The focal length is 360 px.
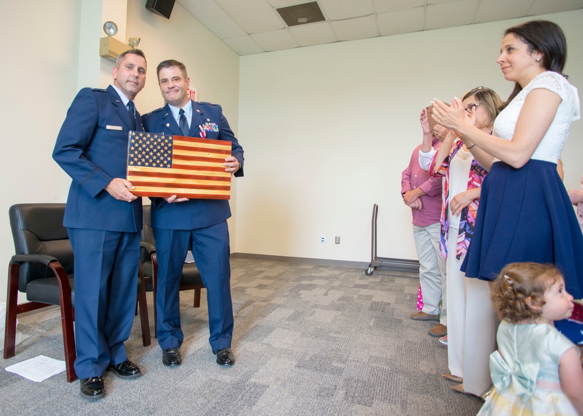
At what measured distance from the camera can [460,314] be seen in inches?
72.6

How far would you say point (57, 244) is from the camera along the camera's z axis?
2.30m

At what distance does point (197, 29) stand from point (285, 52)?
1432 millimetres

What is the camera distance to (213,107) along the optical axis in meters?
2.22

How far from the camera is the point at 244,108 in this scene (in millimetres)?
5840

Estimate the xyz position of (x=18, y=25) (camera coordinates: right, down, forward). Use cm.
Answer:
(-205, -137, 271)

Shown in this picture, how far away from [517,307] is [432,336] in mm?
1583

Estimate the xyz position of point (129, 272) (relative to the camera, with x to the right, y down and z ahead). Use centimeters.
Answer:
(-87, 35, 193)

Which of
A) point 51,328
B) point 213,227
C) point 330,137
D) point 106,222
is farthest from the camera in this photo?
point 330,137

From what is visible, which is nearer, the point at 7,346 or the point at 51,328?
the point at 7,346

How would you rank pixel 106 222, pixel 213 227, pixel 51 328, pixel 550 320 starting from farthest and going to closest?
pixel 51 328
pixel 213 227
pixel 106 222
pixel 550 320

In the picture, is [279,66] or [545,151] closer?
[545,151]

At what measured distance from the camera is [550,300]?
1051 millimetres

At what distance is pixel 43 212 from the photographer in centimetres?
229

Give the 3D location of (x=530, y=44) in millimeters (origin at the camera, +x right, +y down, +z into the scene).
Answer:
(820, -560, 1235)

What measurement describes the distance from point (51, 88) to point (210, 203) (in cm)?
200

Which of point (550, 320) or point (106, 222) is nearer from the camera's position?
point (550, 320)

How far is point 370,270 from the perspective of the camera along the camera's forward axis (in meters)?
4.68

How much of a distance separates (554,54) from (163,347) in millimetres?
2253

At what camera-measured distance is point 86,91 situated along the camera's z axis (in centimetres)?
177

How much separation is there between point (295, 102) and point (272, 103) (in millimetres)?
382

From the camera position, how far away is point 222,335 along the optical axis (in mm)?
2102

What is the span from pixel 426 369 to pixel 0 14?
369cm
